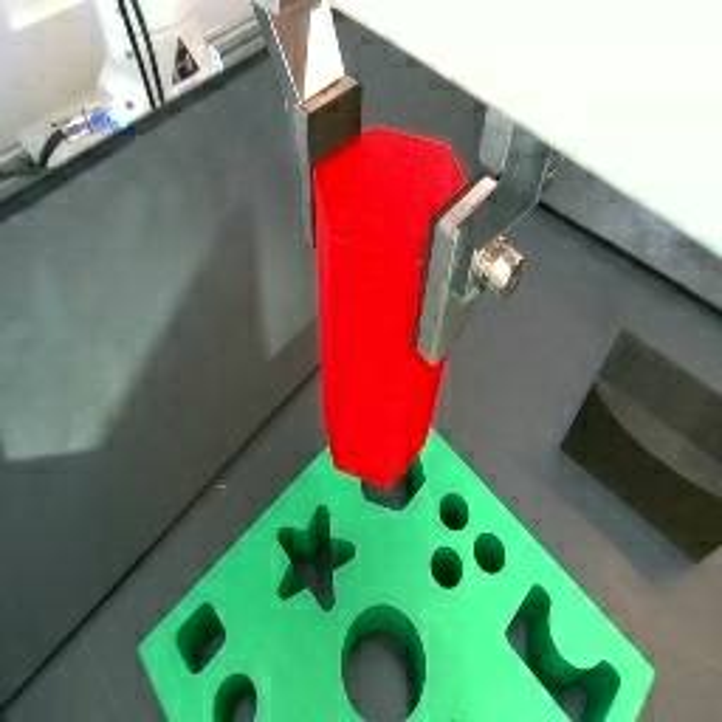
Prompt: closest to cam between pixel (x=331, y=503) and pixel (x=91, y=97)?
[A] pixel (x=331, y=503)
[B] pixel (x=91, y=97)
Response: A

Prompt: Tell me the distance from the camera to pixel (x=644, y=633).
[A] 6 inches
[B] 13 inches
Response: B

Prompt: What's the range from the camera to pixel (x=38, y=610)?
[A] 24 inches
[B] 3 inches
[C] 12 inches
[D] 6 inches
Response: C

Prompt: i need the depth for pixel (x=621, y=167)
[A] 3 inches
[B] 1 inch
[C] 2 inches
[D] 4 inches
Response: A

